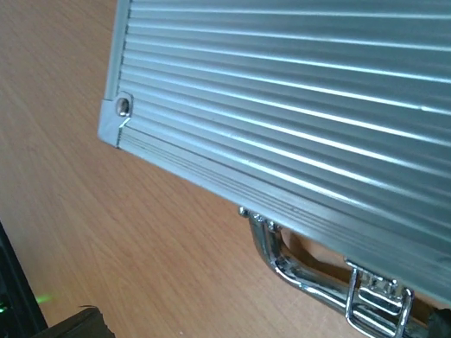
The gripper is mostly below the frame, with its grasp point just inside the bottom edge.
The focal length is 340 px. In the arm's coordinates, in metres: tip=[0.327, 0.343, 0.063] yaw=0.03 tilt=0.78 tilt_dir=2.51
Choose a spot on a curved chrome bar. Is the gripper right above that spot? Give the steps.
Curved chrome bar: at (301, 266)
Spot straight below the gripper: (332, 298)
Error right in the picture: about -0.016 m
Error up in the picture: about 0.009 m
Picture right, in the arm's axes = (cos(yaw), sin(yaw)) = (cos(0.03), sin(0.03)) = (1.000, 0.030)
Picture up, in the arm's axes = (-sin(yaw), cos(yaw)) = (-0.030, 1.000)
Move = error right * picture right + error up * picture up = -0.016 * (1.000, 0.030) + 0.009 * (-0.030, 1.000) = (-0.016, 0.009) m
New position = tip + move = (0.327, 0.343) + (-0.016, 0.009) = (0.311, 0.352) m
Distance to move = sqrt((-0.016)^2 + 0.009^2) = 0.018 m
Lined up (within 0.02 m)? 0.018 < 0.02, so yes
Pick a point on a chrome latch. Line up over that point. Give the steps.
Chrome latch: at (379, 307)
Spot straight below the gripper: (332, 298)
Error right in the picture: about 0.019 m
Error up in the picture: about 0.000 m
Picture right, in the arm's axes = (cos(yaw), sin(yaw)) = (cos(0.03), sin(0.03)) = (1.000, 0.030)
Picture up, in the arm's axes = (-sin(yaw), cos(yaw)) = (-0.030, 1.000)
Move = error right * picture right + error up * picture up = 0.019 * (1.000, 0.030) + 0.000 * (-0.030, 1.000) = (0.019, 0.001) m
New position = tip + move = (0.327, 0.343) + (0.019, 0.001) = (0.346, 0.344) m
Distance to move = sqrt(0.019^2 + 0.001^2) = 0.019 m
Lined up already (within 0.02 m)? 0.019 < 0.02, so yes
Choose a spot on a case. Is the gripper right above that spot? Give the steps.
Case: at (348, 112)
Spot straight below the gripper: (332, 298)
Error right in the picture: about 0.032 m
Error up in the picture: about 0.051 m
Picture right, in the arm's axes = (cos(yaw), sin(yaw)) = (cos(0.03), sin(0.03)) = (1.000, 0.030)
Picture up, in the arm's axes = (-sin(yaw), cos(yaw)) = (-0.030, 1.000)
Move = error right * picture right + error up * picture up = 0.032 * (1.000, 0.030) + 0.051 * (-0.030, 1.000) = (0.030, 0.052) m
New position = tip + move = (0.327, 0.343) + (0.030, 0.052) = (0.357, 0.395) m
Distance to move = sqrt(0.030^2 + 0.052^2) = 0.060 m
Lined up (within 0.02 m)? 0.060 >= 0.02, so no
